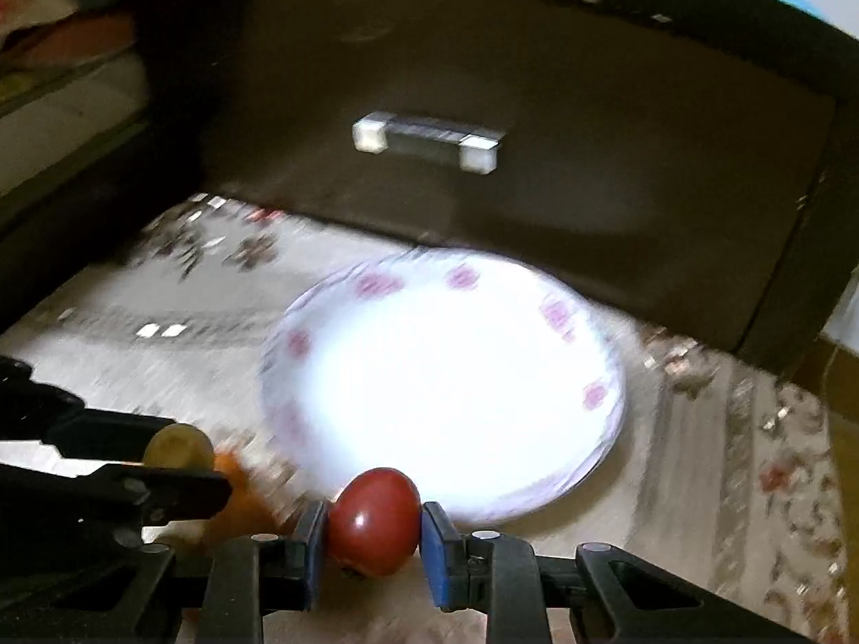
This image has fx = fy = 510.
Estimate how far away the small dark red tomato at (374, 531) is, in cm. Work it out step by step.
True size ~ 3.0 cm
Opposite edges: (374, 468), (374, 576)
Apparent size = 576 - 468 = 108 px
Depth = focal length * true size / apparent size = 510 * 3.0 / 108 = 14.2 cm
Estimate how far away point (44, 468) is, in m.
0.240
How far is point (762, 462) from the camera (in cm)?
22.2
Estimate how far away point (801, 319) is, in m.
0.223
